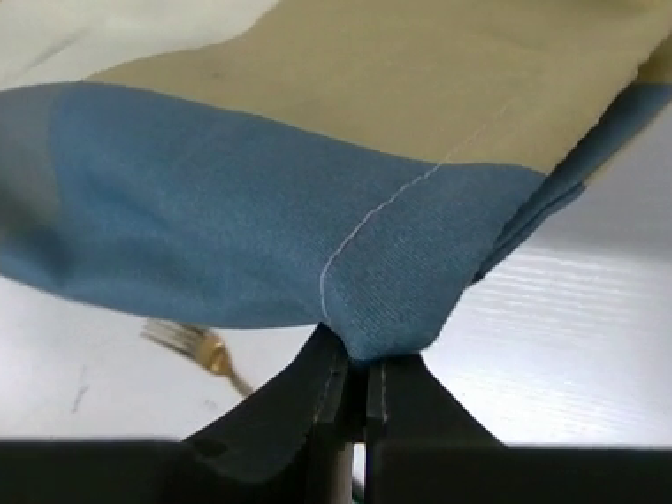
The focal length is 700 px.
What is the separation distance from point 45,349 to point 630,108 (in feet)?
1.47

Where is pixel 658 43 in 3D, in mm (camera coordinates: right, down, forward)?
(118, -76, 241)

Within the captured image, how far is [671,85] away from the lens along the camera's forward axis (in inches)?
9.96

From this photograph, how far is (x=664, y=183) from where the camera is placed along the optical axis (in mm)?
289

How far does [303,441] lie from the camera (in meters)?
0.08

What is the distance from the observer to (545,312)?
32.5 cm

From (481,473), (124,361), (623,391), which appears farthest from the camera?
(124,361)

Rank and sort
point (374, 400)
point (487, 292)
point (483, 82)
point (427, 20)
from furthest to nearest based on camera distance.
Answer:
point (487, 292) > point (427, 20) > point (483, 82) > point (374, 400)

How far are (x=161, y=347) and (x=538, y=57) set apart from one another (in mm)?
316

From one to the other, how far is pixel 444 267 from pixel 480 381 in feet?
0.73

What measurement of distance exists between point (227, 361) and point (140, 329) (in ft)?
0.24

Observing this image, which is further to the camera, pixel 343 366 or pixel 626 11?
pixel 626 11

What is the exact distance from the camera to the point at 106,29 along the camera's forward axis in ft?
1.16

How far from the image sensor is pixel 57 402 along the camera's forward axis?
20.98 inches

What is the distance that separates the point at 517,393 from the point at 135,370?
267mm

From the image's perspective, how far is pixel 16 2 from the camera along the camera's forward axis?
359 millimetres

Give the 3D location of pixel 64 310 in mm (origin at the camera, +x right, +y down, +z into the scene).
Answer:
(-193, 41, 514)

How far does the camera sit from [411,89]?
10.12 inches

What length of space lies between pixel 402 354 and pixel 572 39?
0.19 m

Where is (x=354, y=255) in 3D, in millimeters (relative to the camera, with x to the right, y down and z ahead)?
(4, 1, 147)

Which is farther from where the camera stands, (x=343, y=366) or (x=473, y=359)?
(x=473, y=359)

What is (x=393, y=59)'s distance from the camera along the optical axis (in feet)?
0.90

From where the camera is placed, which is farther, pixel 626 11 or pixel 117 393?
pixel 117 393
